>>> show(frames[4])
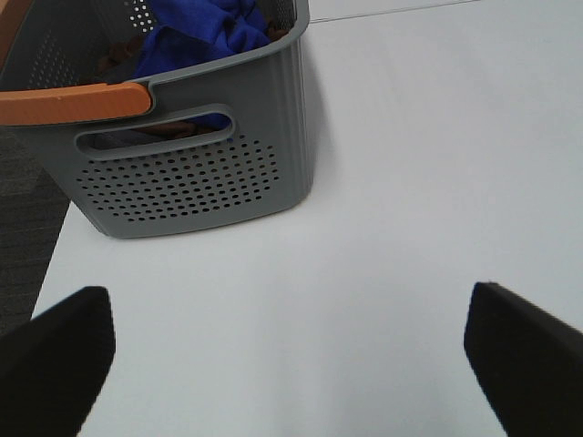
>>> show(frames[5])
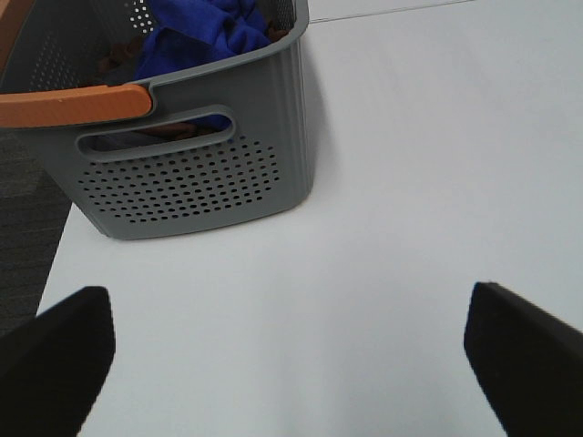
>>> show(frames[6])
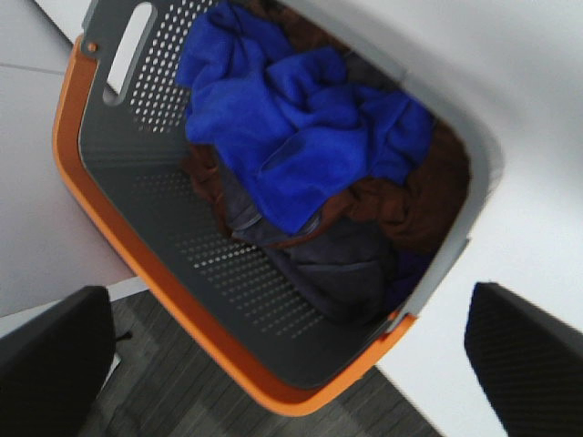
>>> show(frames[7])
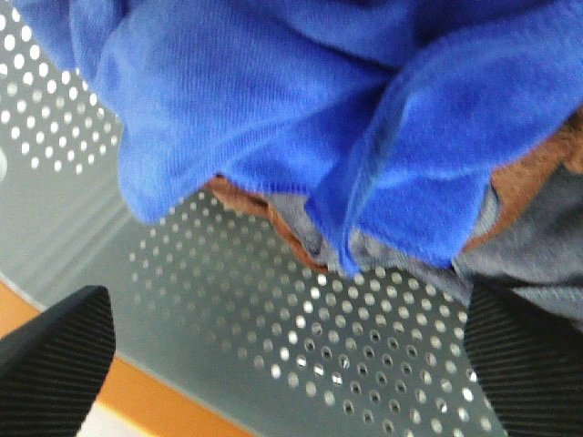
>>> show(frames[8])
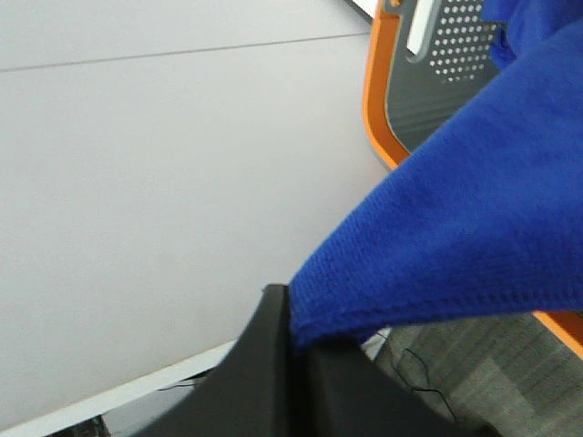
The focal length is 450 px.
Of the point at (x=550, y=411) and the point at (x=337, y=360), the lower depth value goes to the point at (x=337, y=360).
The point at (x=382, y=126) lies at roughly 46.9 centimetres from the camera.
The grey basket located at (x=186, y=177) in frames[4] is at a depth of 38.7 centimetres.
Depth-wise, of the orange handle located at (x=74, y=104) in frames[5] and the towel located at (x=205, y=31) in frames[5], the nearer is the orange handle.
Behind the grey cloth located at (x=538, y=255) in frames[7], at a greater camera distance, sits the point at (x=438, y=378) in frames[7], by 3.4 centimetres.
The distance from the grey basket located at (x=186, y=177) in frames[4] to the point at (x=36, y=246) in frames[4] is 126.6 centimetres.
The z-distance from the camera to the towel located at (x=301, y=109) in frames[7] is 15.7 centimetres.
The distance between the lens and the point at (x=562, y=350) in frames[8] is 137.6 centimetres.
